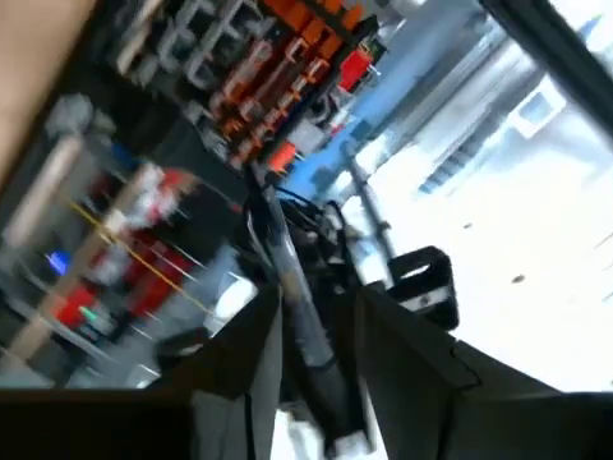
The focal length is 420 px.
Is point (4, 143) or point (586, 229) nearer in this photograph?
point (4, 143)

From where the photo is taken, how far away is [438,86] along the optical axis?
14.693ft

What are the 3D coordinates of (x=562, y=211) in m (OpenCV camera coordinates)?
(1.786, -0.129, 3.001)

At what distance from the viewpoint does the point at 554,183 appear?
314.9 cm

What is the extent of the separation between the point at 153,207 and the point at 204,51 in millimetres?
1037

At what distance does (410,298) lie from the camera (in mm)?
254

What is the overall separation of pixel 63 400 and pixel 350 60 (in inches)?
93.73

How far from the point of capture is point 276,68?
6.608 feet

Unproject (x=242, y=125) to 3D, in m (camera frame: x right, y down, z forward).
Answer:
(-0.331, -0.528, 2.070)

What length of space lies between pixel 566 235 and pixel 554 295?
17.39 inches

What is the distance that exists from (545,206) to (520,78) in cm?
151.3

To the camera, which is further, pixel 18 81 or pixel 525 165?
pixel 525 165

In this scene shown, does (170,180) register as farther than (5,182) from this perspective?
Yes

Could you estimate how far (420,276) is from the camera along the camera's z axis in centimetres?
25.9

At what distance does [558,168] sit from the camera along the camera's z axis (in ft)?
10.508

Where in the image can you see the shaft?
[281,257]

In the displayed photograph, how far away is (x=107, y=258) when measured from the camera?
244.9 cm

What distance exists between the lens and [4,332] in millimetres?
2690
